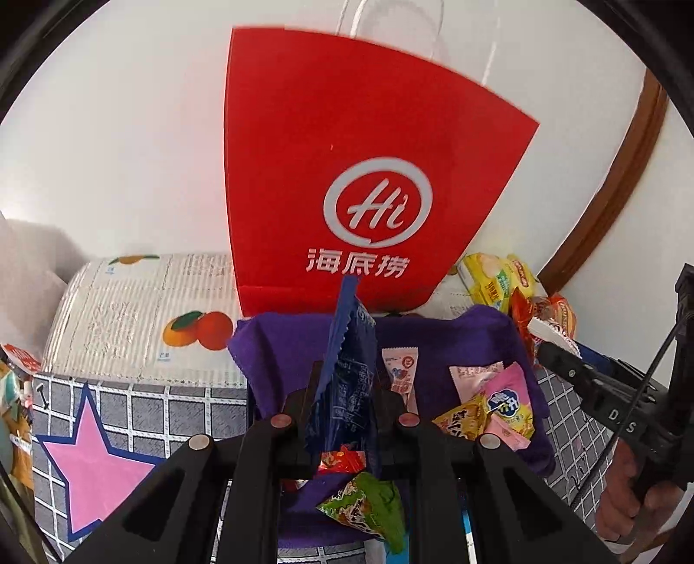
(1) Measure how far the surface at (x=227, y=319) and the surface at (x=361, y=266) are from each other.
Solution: 0.157 meters
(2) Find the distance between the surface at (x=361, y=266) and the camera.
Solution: 0.244 meters
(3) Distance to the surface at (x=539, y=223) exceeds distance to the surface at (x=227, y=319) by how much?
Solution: 0.131 meters
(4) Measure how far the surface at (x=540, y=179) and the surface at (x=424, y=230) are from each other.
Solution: 0.320 meters
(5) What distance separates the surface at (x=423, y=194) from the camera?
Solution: 0.184 meters
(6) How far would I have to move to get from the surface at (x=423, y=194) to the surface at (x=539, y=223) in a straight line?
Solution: 0.408 meters
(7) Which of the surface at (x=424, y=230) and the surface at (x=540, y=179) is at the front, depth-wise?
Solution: the surface at (x=424, y=230)
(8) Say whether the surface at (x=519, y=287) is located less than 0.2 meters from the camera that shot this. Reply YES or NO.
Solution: NO
